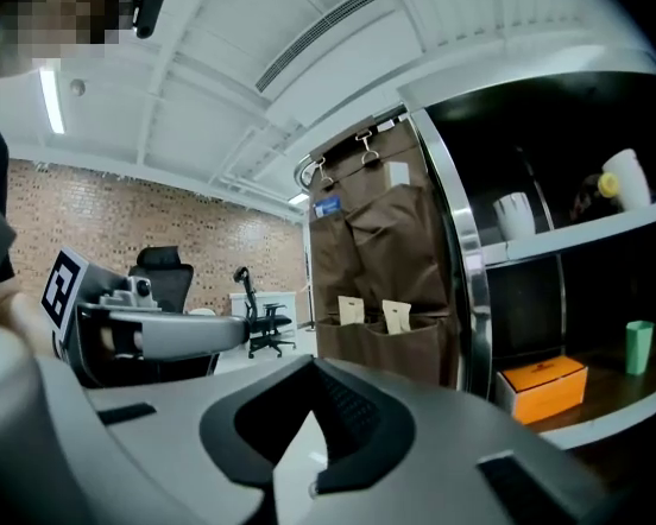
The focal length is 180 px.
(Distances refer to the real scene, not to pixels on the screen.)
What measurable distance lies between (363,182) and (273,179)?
3.146m

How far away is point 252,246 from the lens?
10.238ft

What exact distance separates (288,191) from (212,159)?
152.1 centimetres

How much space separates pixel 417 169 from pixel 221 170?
9.853ft

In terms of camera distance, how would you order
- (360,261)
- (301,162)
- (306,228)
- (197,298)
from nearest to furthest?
(360,261), (301,162), (197,298), (306,228)

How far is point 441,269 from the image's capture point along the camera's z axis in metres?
0.226

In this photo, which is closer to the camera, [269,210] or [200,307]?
[200,307]

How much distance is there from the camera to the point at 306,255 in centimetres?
410.8

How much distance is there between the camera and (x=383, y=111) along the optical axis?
0.275 meters

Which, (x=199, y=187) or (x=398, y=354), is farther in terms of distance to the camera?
(x=199, y=187)

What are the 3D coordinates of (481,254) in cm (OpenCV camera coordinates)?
(18.5, -0.9, 18.2)

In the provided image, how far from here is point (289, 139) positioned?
2.223 m

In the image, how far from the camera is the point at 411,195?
0.225m

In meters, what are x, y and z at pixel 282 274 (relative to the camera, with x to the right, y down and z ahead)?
(-0.920, 0.254, 3.539)

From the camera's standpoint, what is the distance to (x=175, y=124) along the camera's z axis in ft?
4.648

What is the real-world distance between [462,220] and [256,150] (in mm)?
2898

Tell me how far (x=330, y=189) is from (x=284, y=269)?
11.061 feet

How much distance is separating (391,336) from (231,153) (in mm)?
2818

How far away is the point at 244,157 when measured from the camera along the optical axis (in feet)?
7.720

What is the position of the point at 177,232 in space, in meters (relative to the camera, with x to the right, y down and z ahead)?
(-2.210, -0.453, 2.132)

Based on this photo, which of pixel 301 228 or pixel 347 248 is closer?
pixel 347 248

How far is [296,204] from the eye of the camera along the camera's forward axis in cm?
369.6

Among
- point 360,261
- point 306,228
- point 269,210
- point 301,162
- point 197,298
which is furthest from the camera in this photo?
point 306,228
